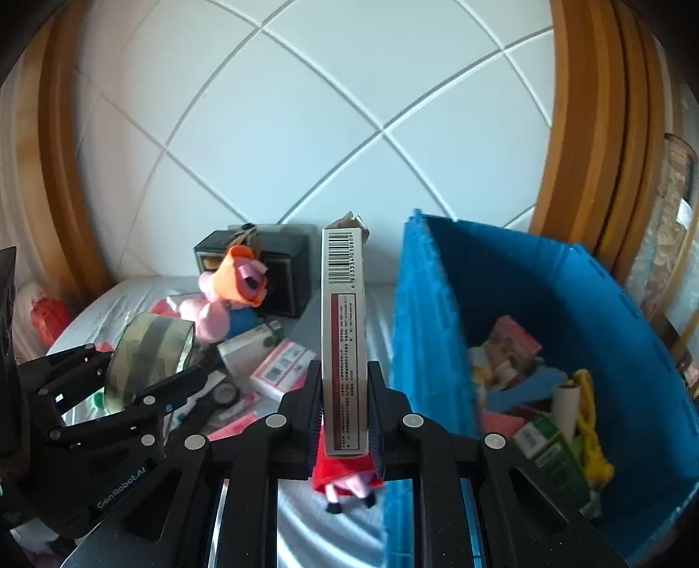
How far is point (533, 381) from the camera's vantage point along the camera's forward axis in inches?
14.21

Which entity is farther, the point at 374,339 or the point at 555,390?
the point at 374,339

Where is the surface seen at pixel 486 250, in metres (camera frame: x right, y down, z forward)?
(0.273, -0.082, 0.457)

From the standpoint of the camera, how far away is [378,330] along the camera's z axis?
65.4cm

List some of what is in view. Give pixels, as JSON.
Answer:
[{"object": "blue crate", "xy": [545, 306]}]

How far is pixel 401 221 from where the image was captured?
0.735m

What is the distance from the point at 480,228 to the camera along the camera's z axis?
1.413 feet

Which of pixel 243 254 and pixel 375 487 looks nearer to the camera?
pixel 375 487

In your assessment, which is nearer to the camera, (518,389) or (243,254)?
(518,389)

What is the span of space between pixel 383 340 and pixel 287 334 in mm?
245

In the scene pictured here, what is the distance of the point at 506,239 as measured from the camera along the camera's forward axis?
44.2 cm

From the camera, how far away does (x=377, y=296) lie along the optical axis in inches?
30.05

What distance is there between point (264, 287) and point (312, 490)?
43.2 cm

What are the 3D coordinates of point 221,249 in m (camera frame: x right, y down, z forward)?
(-0.311, -0.110, 0.624)

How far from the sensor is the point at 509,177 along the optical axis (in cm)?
60.3

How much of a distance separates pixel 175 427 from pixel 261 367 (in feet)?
0.704

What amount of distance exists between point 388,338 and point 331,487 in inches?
14.62

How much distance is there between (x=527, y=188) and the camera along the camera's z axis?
607 mm
